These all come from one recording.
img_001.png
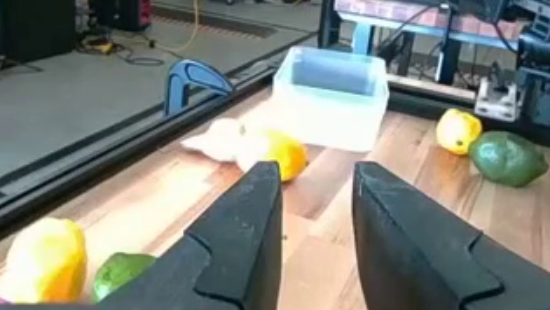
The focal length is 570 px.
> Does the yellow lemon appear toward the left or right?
left
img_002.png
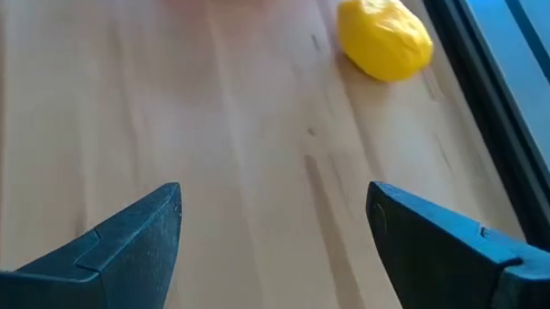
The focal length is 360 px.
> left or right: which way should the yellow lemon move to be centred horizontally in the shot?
left
